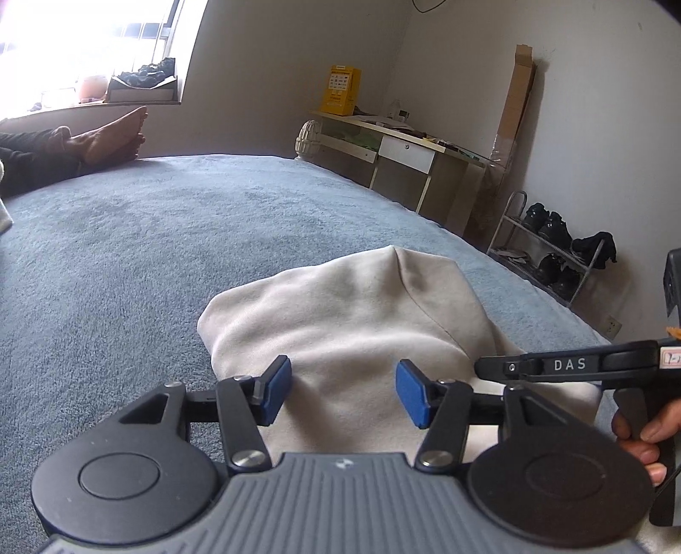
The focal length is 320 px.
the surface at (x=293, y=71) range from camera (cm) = 131.7
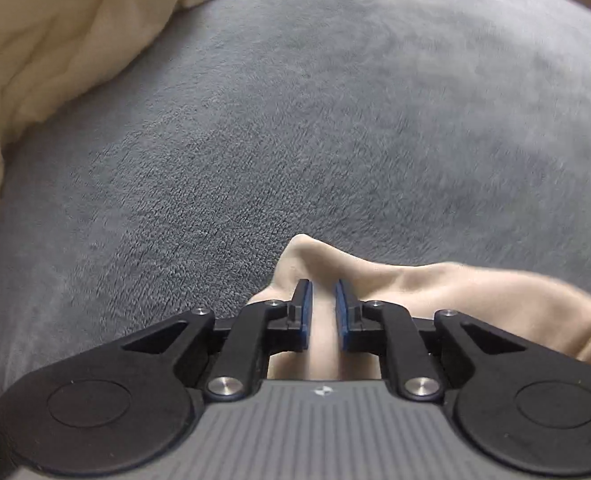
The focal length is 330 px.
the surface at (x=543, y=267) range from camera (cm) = 22.2
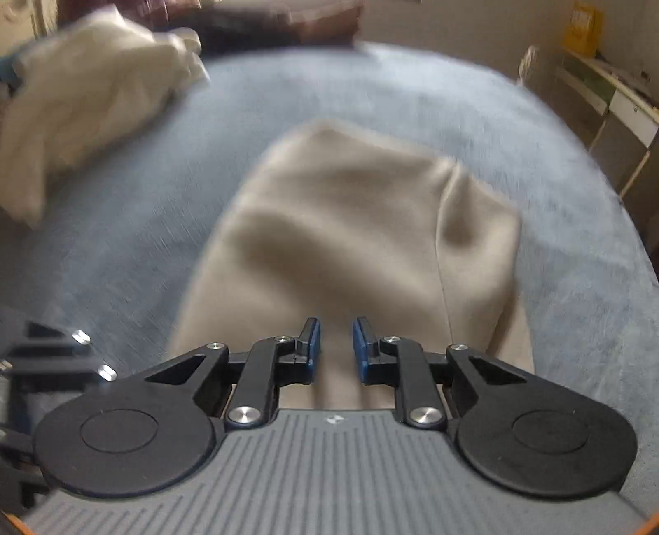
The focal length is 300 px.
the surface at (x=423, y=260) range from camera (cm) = 17.8
